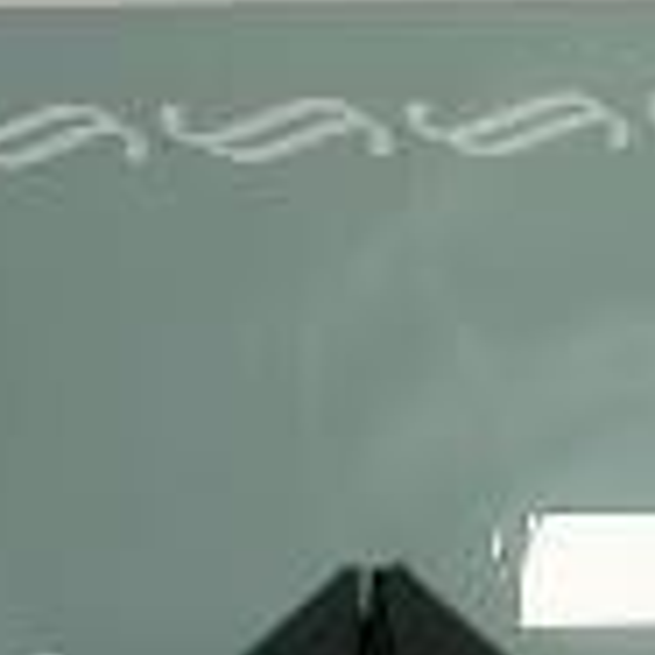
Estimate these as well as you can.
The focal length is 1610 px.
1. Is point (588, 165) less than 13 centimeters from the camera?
no
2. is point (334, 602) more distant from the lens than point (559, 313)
no
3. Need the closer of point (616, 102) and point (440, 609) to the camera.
point (440, 609)
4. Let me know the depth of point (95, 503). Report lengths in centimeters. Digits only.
27.4
